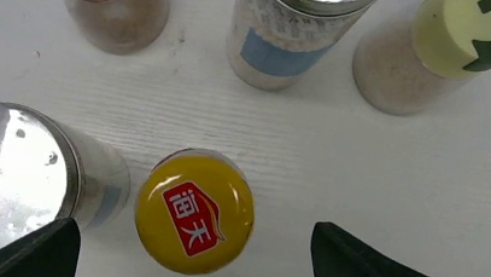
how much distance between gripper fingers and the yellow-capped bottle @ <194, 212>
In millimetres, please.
28 mm
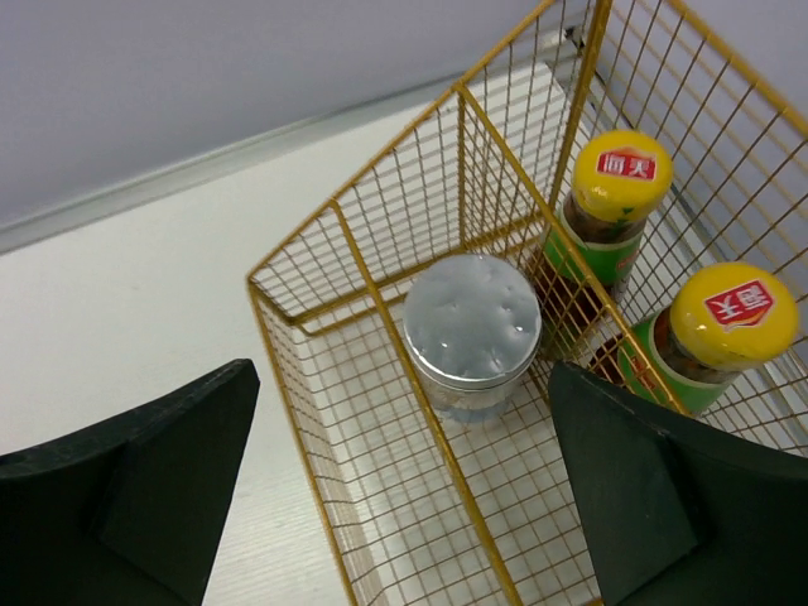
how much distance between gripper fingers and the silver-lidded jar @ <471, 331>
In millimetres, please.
59 mm
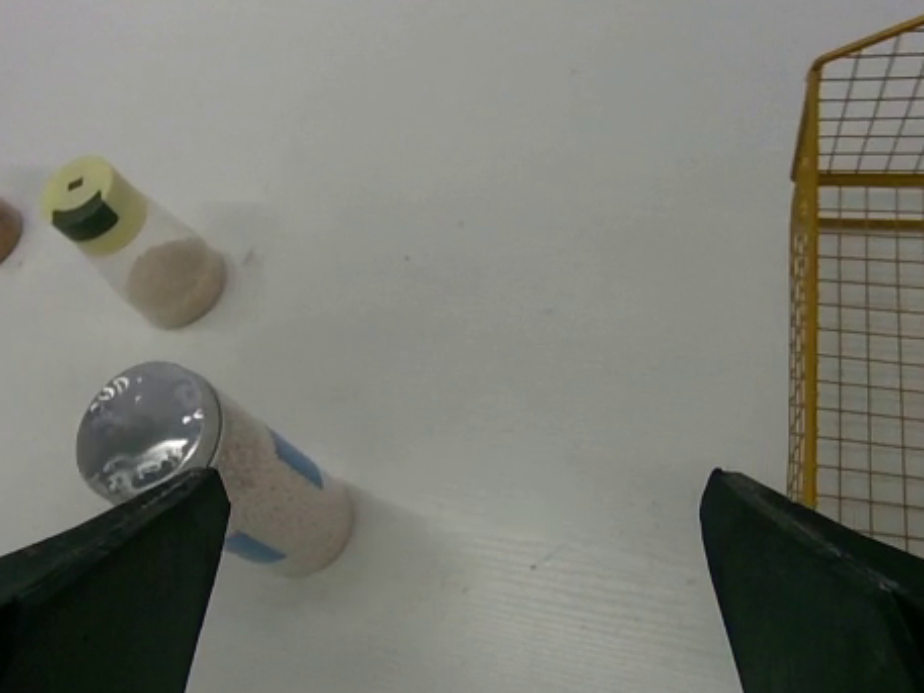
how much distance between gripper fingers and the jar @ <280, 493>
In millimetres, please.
217 mm
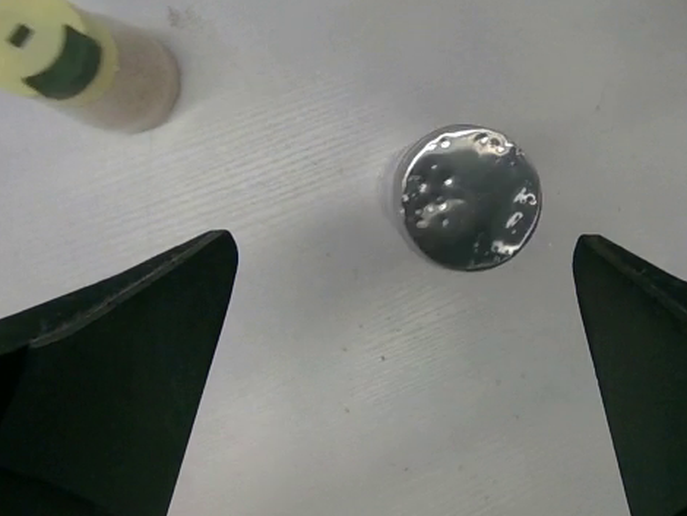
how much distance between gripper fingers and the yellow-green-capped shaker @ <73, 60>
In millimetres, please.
182 mm
